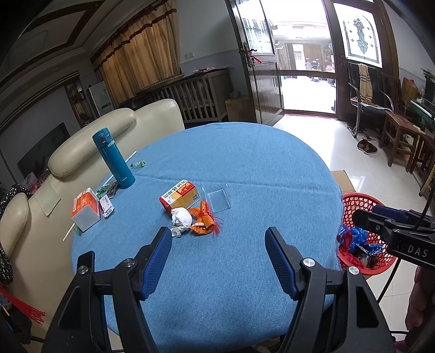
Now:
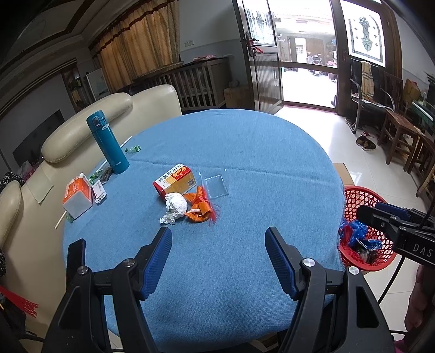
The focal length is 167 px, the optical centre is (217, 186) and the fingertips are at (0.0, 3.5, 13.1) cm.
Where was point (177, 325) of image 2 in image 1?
[184, 330]
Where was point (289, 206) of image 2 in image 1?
[288, 217]
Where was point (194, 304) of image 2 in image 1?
[200, 310]
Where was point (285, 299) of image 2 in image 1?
[285, 304]
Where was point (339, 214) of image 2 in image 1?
[337, 222]
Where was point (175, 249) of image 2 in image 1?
[181, 260]
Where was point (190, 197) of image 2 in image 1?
[195, 211]
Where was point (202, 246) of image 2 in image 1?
[207, 257]
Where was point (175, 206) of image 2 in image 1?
[181, 221]
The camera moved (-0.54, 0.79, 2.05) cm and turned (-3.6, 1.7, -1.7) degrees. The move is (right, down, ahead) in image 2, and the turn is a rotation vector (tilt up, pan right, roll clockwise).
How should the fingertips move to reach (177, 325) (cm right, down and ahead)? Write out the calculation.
Same point in image 1: (184, 330)
Lens distortion: too large to triangulate
Depth by eye ≈ 17.4 cm
Right of the camera ≈ -5.7 cm
Down from the camera ≈ 20.2 cm
From the fingertips = (right, down, depth) − fingertips = (-5.7, 20.2, 17.4) − (0.0, 3.5, 13.1) = (-5.7, 16.7, 4.3) cm
Would closing now pinch that exact spot? no
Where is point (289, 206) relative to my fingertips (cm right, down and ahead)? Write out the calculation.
Same point in image 1: (288, 217)
Lens distortion: small
Corrected for the turn = (288, 217) rotated by (3.6, -1.7, 1.7) degrees = (281, 208)
Disparity in x = 281 − 289 = -8 px, too small to triangulate
Depth by eye ≈ 29.1 cm
Right of the camera ≈ 13.6 cm
Down from the camera ≈ 3.8 cm
From the fingertips = (right, down, depth) − fingertips = (13.6, 3.8, 29.1) − (0.0, 3.5, 13.1) = (13.6, 0.3, 16.0) cm
Would closing now pinch that exact spot? no
